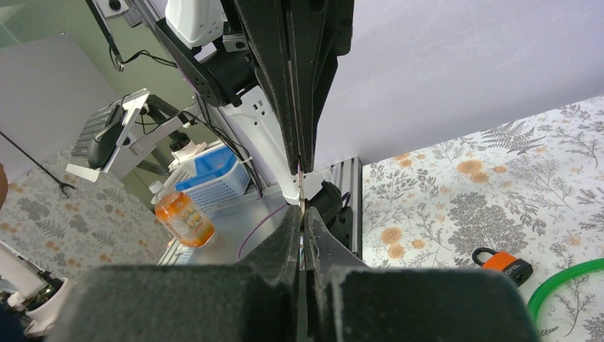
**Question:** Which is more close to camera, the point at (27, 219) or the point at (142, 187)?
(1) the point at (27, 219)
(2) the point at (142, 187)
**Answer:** (1) the point at (27, 219)

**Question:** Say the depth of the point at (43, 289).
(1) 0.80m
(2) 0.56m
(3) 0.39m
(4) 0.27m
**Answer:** (1) 0.80m

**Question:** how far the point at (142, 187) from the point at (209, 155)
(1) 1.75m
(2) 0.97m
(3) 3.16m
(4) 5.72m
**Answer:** (1) 1.75m

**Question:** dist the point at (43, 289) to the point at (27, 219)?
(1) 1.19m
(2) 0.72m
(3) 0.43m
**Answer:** (1) 1.19m

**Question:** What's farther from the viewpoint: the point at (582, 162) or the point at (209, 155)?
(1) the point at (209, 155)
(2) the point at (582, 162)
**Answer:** (1) the point at (209, 155)

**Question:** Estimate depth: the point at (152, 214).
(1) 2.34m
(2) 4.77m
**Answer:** (1) 2.34m

